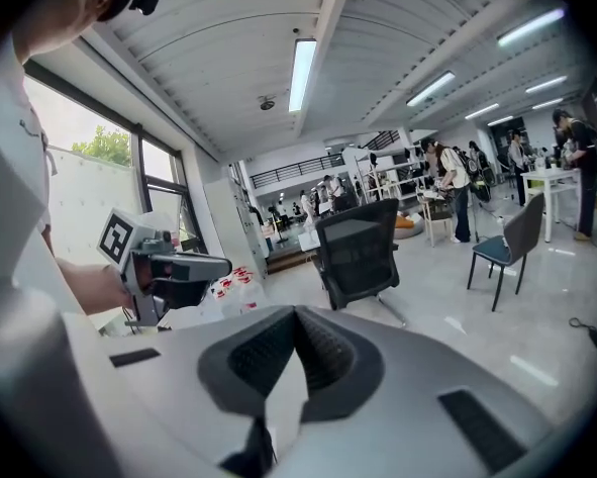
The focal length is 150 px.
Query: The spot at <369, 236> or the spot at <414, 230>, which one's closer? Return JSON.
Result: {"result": "spot at <369, 236>"}
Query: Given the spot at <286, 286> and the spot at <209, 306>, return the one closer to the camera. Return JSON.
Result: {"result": "spot at <209, 306>"}
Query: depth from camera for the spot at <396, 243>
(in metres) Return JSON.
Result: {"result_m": 2.45}
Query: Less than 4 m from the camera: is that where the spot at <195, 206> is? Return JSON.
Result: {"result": true}
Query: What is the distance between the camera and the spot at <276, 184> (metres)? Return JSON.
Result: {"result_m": 4.33}
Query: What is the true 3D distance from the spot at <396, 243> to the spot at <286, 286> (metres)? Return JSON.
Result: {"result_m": 2.03}
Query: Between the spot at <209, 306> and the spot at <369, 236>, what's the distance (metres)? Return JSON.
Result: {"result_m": 1.19}
